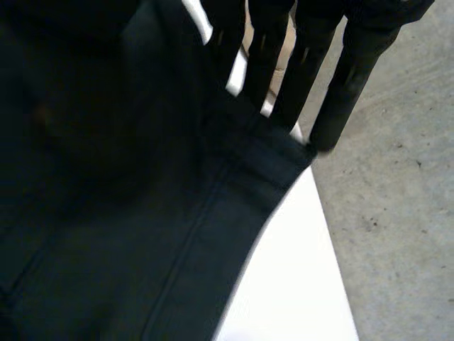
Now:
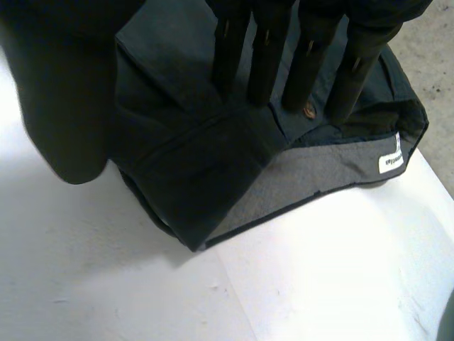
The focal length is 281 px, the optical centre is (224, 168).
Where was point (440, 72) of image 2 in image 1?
[381, 207]
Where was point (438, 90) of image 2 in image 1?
[375, 224]
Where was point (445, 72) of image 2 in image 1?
[385, 208]
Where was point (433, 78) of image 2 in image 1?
[374, 210]
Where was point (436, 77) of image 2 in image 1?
[376, 209]
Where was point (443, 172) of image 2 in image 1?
[359, 314]
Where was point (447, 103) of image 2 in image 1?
[380, 241]
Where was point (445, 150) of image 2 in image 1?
[367, 291]
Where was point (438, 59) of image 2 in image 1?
[382, 192]
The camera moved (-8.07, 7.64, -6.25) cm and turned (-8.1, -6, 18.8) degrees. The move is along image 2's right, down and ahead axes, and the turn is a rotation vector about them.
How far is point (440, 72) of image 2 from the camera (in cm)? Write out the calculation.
In image 1: (381, 207)
Lens distortion: small
Corrected for the turn = (381, 207) rotated by (8.1, 6, -18.8) degrees = (420, 108)
Disparity in y = 108 − 72 = 36 px
Pixels from centre = 108 − 168 = -60 px
Depth = (focal length × move down − pixels from centre × move ahead) ÷ disparity = (281 × 7.64 − (-60) × (-6.25)) ÷ 36 = (2146.84 − 375) ÷ 36 = 1771.84 ÷ 36 = 49.2 cm
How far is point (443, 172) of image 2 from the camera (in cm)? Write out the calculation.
In image 1: (359, 314)
Lens distortion: small
Corrected for the turn = (359, 314) rotated by (8.1, 6, -18.8) degrees = (424, 220)
Disparity in y = 220 − 172 = 48 px
Pixels from centre = 220 − 168 = 52 px
Depth = (focal length × move down − pixels from centre × move ahead) ÷ disparity = (281 × 7.64 − 52 × (-6.25)) ÷ 48 = (2146.84 − (-325)) ÷ 48 = 2471.84 ÷ 48 = 51.5 cm
